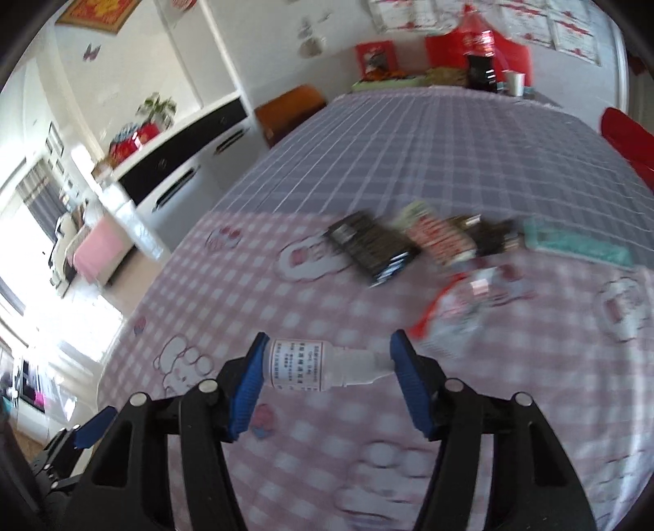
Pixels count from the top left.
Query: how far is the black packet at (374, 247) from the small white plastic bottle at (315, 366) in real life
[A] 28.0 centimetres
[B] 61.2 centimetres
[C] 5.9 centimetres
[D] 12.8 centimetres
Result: D
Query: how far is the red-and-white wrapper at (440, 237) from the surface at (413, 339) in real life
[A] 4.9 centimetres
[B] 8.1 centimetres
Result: B
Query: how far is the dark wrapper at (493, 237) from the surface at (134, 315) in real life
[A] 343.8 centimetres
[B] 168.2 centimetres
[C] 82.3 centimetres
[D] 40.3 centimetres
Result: D
